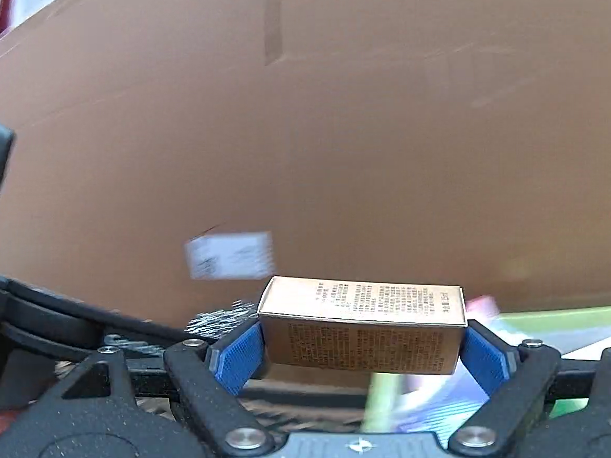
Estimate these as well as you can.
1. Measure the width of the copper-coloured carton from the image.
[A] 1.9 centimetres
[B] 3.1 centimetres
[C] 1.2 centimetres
B
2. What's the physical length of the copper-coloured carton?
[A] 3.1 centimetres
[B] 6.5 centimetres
B
